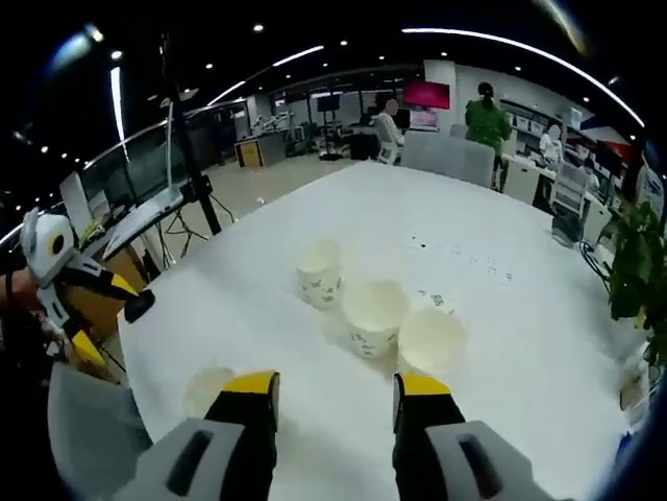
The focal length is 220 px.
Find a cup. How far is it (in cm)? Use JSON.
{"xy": [318, 271], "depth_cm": 28.0}
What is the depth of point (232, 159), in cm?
484.6
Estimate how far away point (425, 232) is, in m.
0.483
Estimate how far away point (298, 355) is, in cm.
27.4
